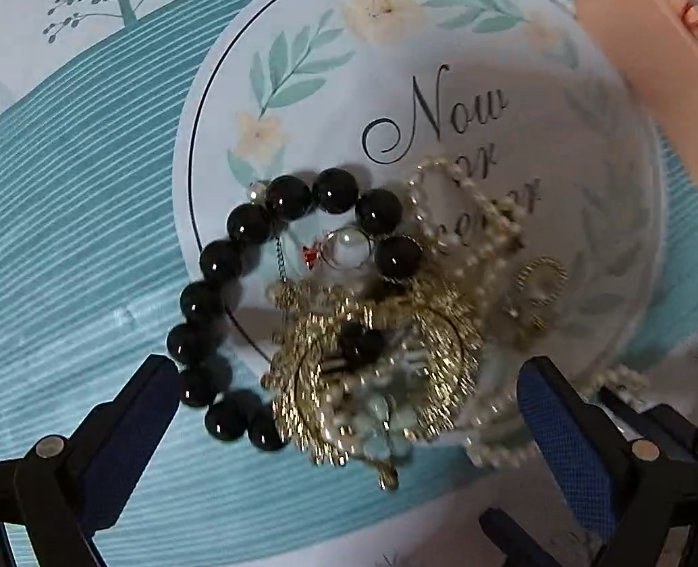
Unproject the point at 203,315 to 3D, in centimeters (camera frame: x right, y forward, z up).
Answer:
(-4.8, 13.2, -1.1)

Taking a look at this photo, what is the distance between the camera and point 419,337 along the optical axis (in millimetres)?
134

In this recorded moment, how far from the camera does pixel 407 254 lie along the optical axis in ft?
0.42

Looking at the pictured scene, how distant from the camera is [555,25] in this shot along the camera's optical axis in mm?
138

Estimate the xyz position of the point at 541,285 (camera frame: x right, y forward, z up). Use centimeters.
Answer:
(7.1, 14.3, -0.2)

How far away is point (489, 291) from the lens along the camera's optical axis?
142mm

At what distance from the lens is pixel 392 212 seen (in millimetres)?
133

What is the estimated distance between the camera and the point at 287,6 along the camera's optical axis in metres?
0.14

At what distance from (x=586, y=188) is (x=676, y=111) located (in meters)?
0.06

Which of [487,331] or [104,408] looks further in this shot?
[487,331]

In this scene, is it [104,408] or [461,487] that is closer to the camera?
[104,408]

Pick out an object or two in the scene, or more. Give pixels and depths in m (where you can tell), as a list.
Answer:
- tree-print cloth (30, 219): 0.137 m
- pearl necklace (472, 212)
- black bead bracelet (233, 260)

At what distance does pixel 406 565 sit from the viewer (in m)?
0.15

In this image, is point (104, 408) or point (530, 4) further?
point (530, 4)

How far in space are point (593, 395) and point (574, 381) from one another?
0.01 m

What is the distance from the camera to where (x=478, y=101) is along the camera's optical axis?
13.9cm

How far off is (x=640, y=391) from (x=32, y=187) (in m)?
0.28

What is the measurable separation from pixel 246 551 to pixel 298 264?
0.12 metres
